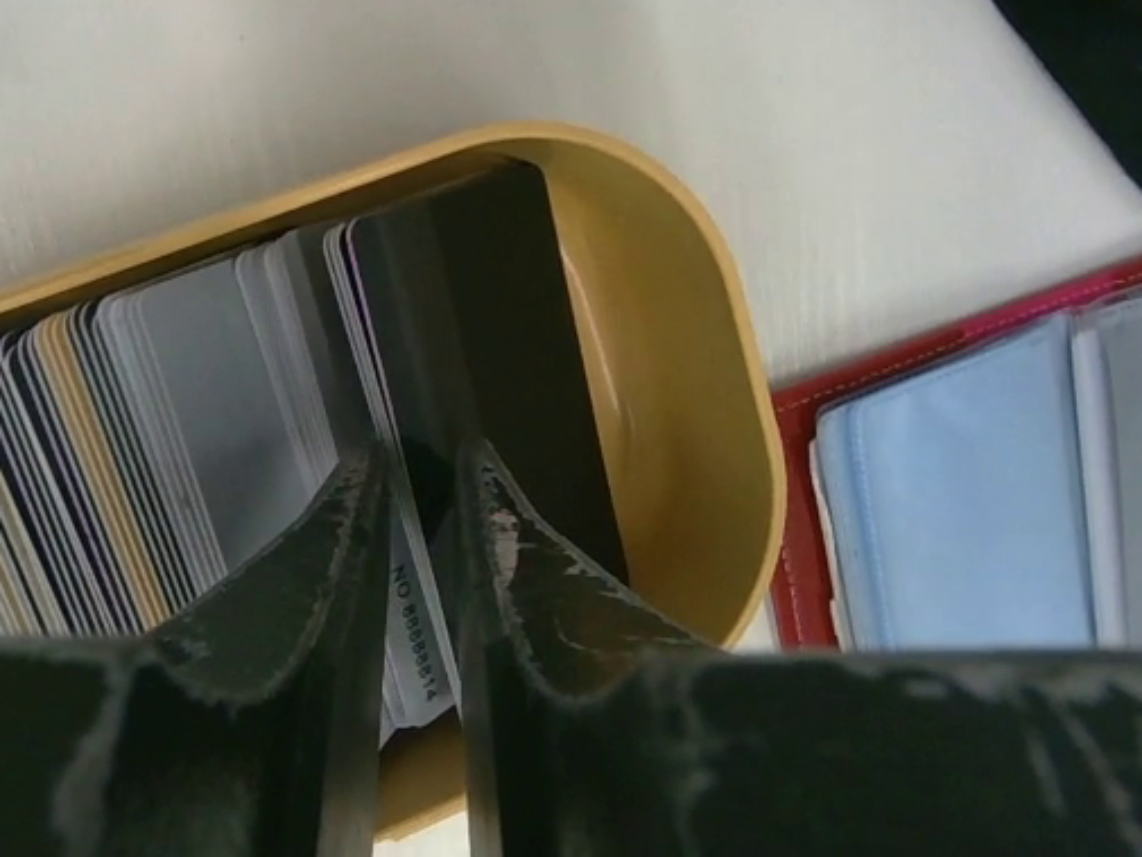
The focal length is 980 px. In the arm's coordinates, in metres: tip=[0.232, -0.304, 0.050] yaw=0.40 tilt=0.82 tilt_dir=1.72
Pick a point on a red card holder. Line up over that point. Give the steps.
Red card holder: pixel (801, 586)
Where the gripper would land: (370, 417)
Error right in the picture ≈ 0.094 m
Error up in the picture ≈ -0.043 m
Picture right, in the arm's axes = (cos(yaw), sin(yaw)) = (cos(0.40), sin(0.40)) = (0.921, 0.389)
Picture up, in the arm's axes = (-sin(yaw), cos(yaw)) = (-0.389, 0.921)
Move = error right * picture right + error up * picture up = 0.094 * (0.921, 0.389) + (-0.043) * (-0.389, 0.921) = (0.103, -0.003) m
New position = tip + move = (0.232, -0.304) + (0.103, -0.003) = (0.335, -0.307) m
Distance to move = sqrt(0.103^2 + (-0.003)^2) = 0.103 m
Lined up already (within 0.02 m)? 0.103 >= 0.02, so no
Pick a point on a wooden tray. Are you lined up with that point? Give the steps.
Wooden tray: pixel (695, 462)
Where the gripper would land: (370, 417)
Error right in the picture ≈ 0.054 m
Error up in the picture ≈ -0.008 m
Picture right, in the arm's axes = (cos(yaw), sin(yaw)) = (cos(0.40), sin(0.40)) = (0.921, 0.389)
Picture up, in the arm's axes = (-sin(yaw), cos(yaw)) = (-0.389, 0.921)
Move = error right * picture right + error up * picture up = 0.054 * (0.921, 0.389) + (-0.008) * (-0.389, 0.921) = (0.053, 0.014) m
New position = tip + move = (0.232, -0.304) + (0.053, 0.014) = (0.285, -0.290) m
Distance to move = sqrt(0.053^2 + 0.014^2) = 0.055 m
Lined up (within 0.02 m)? 0.055 >= 0.02, so no
